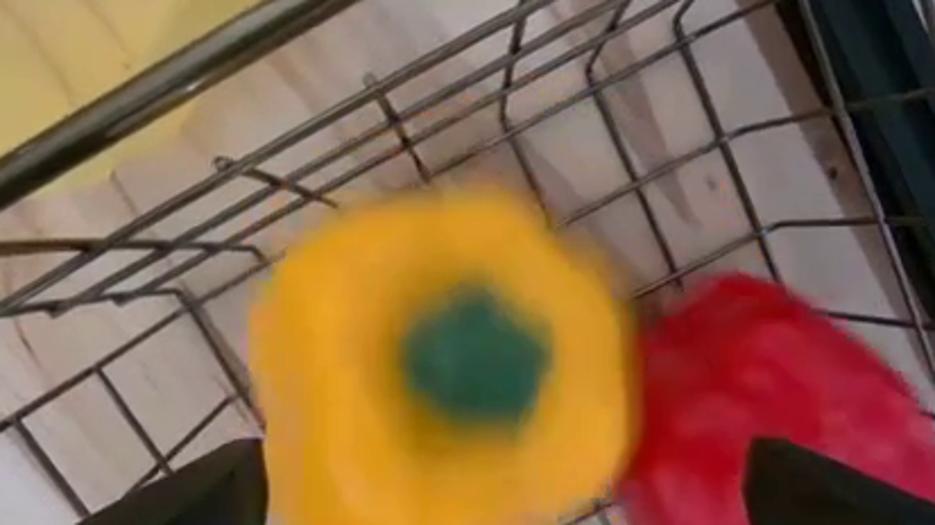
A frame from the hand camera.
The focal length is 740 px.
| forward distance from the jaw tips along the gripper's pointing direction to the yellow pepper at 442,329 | 2.9 centimeters. |
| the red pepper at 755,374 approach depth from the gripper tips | 4.6 centimeters. |
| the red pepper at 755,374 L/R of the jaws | Right. |
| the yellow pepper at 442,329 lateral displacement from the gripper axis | Left 1.0 centimeters. |
